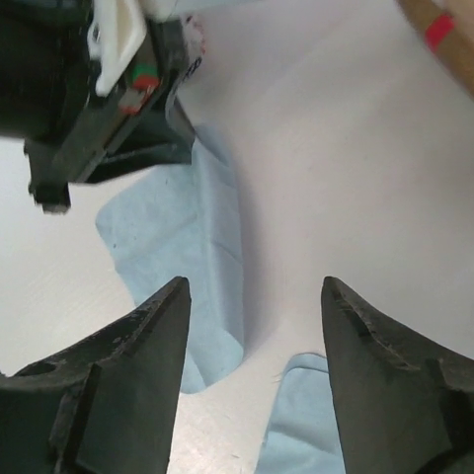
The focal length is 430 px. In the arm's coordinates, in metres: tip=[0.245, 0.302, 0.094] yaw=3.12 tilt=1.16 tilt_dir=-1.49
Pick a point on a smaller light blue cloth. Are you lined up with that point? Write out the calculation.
Smaller light blue cloth: at (301, 446)
Spot straight below the gripper: (293, 308)
Gap right in the image: about 0.003 m
Gap up in the image: about -0.071 m
Image right, in the arm's axes = (cos(yaw), sin(yaw)) = (cos(3.12), sin(3.12)) = (-1.000, 0.022)
Image up, in the arm's axes = (-sin(yaw), cos(yaw)) = (-0.022, -1.000)
Move = gap right * image right + gap up * image up = 0.003 * (-1.000, 0.022) + (-0.071) * (-0.022, -1.000) = (-0.001, 0.071) m
Goal = tip + move = (0.245, 0.302) + (-0.001, 0.071) = (0.244, 0.373) m
Length of the move = sqrt((-0.001)^2 + 0.071^2) = 0.071 m
Lined up (within 0.02 m)? 0.071 >= 0.02, so no
